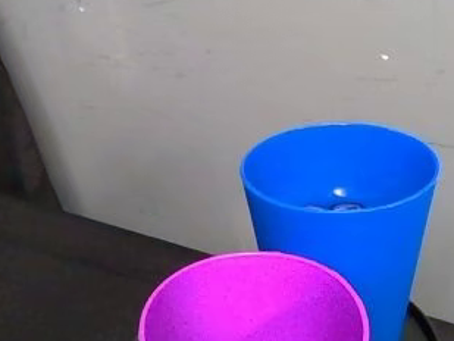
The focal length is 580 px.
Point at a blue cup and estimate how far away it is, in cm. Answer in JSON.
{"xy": [338, 194], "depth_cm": 27.5}
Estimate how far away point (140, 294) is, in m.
0.405
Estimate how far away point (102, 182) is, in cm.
94.8
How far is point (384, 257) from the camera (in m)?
0.216
